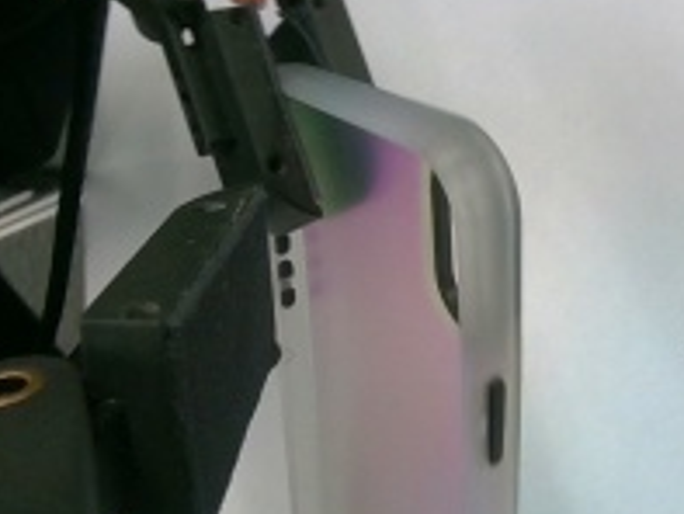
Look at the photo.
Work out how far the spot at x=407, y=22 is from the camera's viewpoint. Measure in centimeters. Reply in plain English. As far as I can tell, the spot at x=407, y=22 is 38.9cm from the camera.
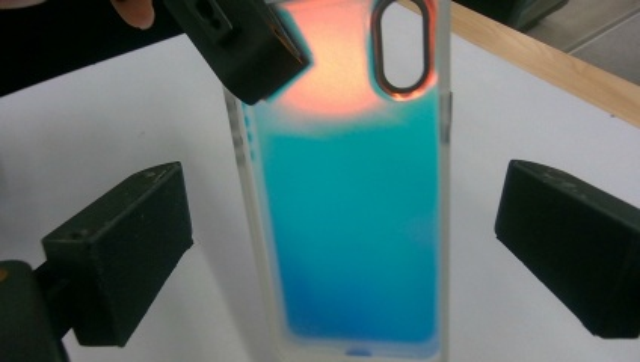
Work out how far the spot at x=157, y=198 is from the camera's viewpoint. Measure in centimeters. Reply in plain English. As far as I can tell, the spot at x=157, y=198 is 7.6cm from the camera.
